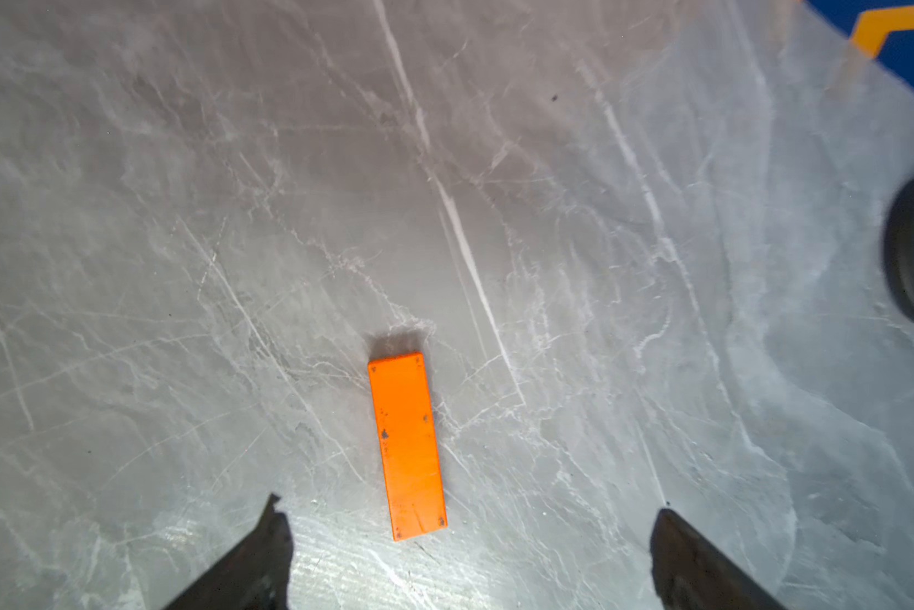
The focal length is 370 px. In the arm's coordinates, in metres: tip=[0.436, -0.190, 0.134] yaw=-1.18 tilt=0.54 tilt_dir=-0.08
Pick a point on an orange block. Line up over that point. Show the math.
Orange block: pixel (408, 447)
Going straight down, the gripper lands at: (425, 424)
Error right in the picture ≈ -0.009 m
Error up in the picture ≈ -0.011 m
Picture right, in the arm's axes = (cos(yaw), sin(yaw)) = (cos(-1.18), sin(-1.18)) = (0.381, -0.925)
Picture up, in the arm's axes = (-sin(yaw), cos(yaw)) = (0.925, 0.381)
Move = error right × picture right + error up × picture up = -0.009 × (0.381, -0.925) + (-0.011) × (0.925, 0.381) = (-0.014, 0.004) m
New position = tip + move = (0.436, -0.190) + (-0.014, 0.004) = (0.422, -0.186) m
Distance to move = √((-0.014)² + 0.004²) = 0.015 m
Lined up to begin with (within 0.02 m)? 0.015 < 0.02, so yes
